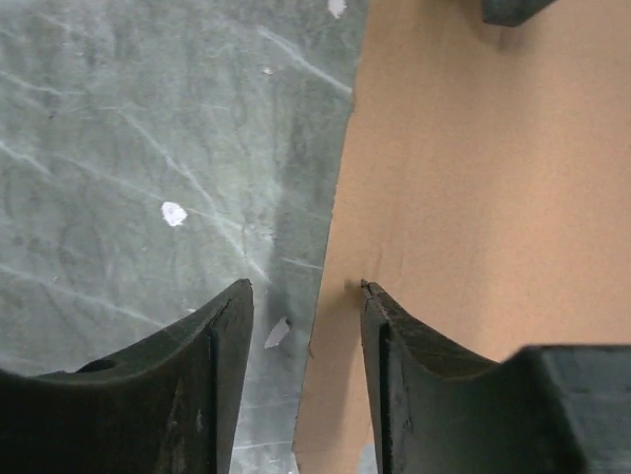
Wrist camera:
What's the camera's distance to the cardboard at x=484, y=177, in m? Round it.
About 0.16 m
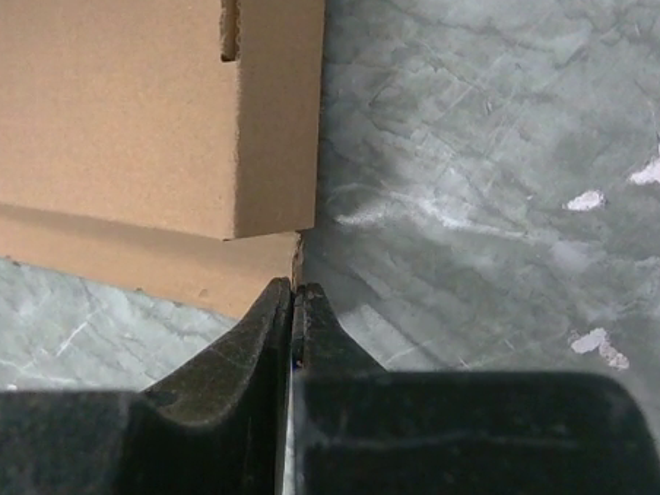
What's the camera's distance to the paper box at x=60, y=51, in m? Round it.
About 0.16 m
